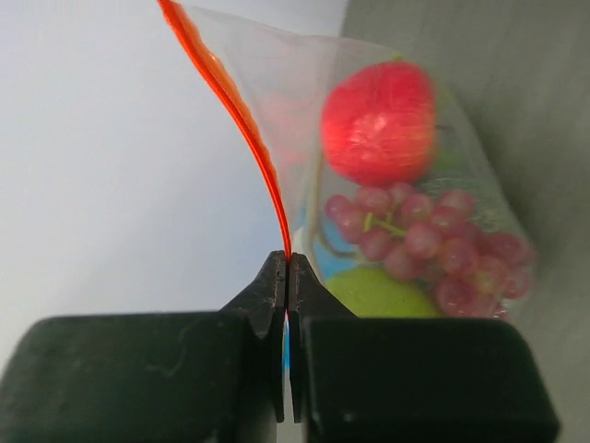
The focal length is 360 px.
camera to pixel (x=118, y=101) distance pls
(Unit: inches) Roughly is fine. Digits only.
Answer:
15
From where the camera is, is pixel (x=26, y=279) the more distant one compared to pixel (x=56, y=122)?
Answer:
yes
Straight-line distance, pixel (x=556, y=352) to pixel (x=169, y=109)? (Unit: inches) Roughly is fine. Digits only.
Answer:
17
